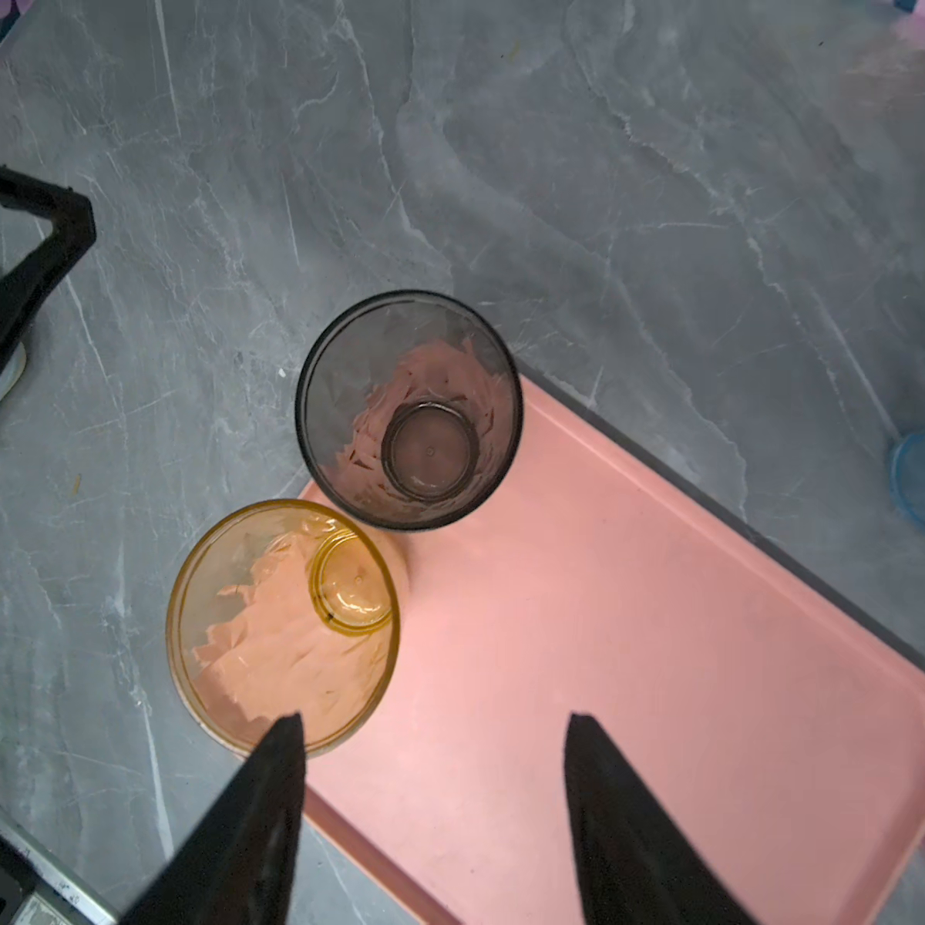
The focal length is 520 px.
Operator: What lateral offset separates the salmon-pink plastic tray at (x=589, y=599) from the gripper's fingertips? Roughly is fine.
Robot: 4 in to the right
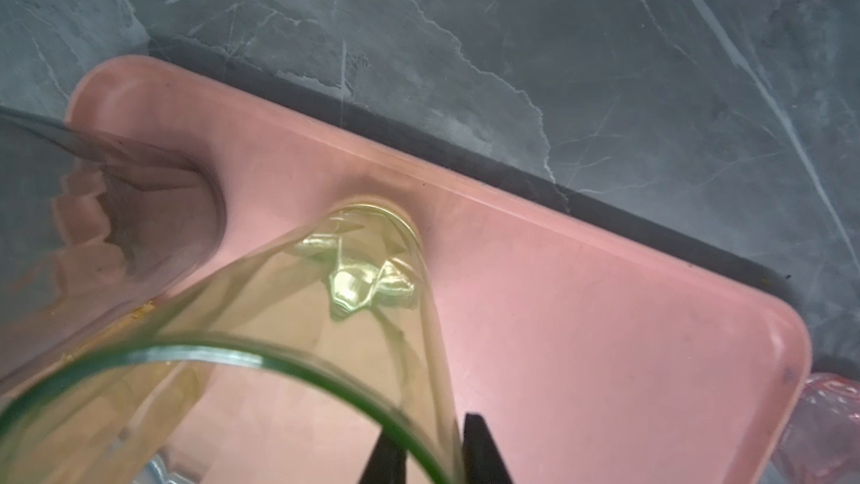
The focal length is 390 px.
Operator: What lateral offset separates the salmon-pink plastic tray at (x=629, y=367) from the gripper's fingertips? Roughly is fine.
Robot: 4 in to the right
